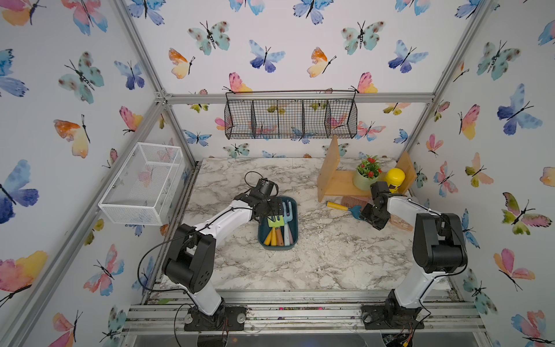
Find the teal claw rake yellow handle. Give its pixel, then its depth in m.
(273, 232), 0.921 m
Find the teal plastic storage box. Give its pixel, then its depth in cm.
(264, 228), 95.8 cm
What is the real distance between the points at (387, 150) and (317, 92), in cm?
54.4
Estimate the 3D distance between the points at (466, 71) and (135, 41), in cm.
120.8
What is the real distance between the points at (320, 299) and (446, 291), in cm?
47.8
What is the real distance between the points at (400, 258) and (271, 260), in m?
0.527
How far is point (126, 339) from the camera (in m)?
0.718
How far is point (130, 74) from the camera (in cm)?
79.4
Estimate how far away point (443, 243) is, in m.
0.511
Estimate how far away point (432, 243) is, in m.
0.501
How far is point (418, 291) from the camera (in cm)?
58.1
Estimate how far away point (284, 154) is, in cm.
126.6
